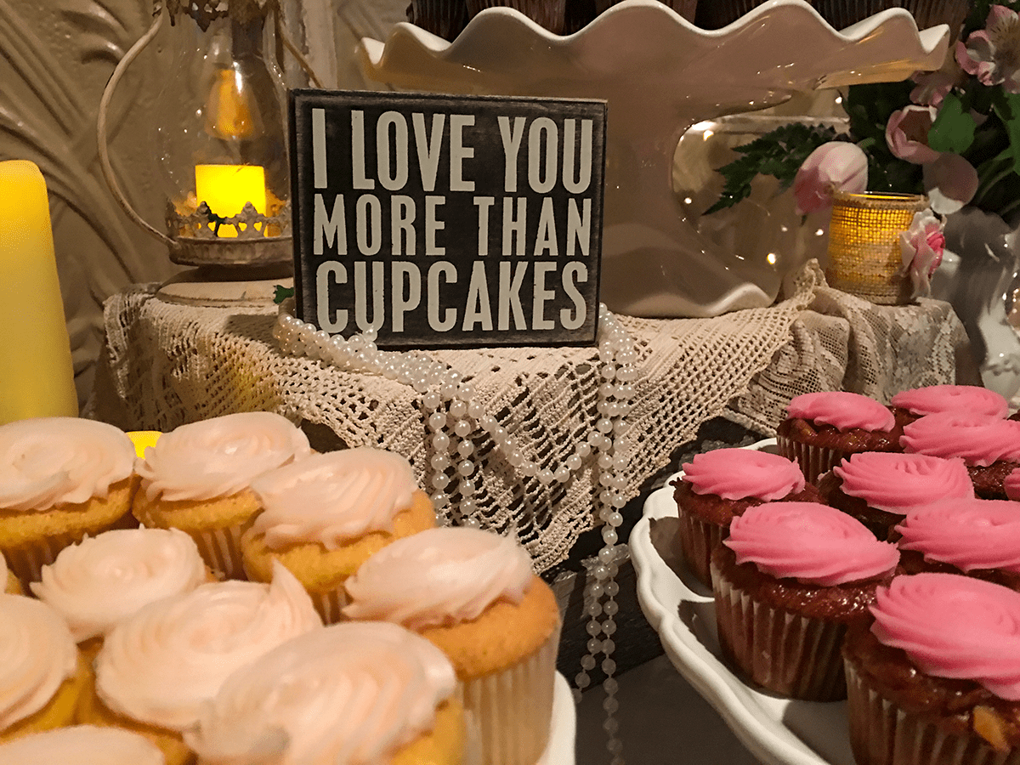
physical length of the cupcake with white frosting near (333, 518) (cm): 6.5
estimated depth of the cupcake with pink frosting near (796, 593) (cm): 39.8
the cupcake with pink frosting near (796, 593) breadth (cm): 7.3
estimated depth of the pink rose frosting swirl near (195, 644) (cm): 29.7
